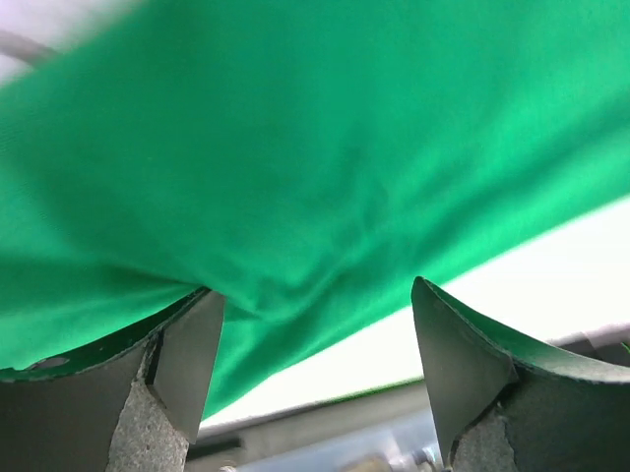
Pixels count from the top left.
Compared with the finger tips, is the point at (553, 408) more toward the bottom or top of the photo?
Bottom.
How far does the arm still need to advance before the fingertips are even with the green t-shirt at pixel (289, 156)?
1.3 cm.
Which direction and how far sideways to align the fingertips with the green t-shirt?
0.8 cm left.
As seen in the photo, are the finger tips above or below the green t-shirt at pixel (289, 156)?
Below.
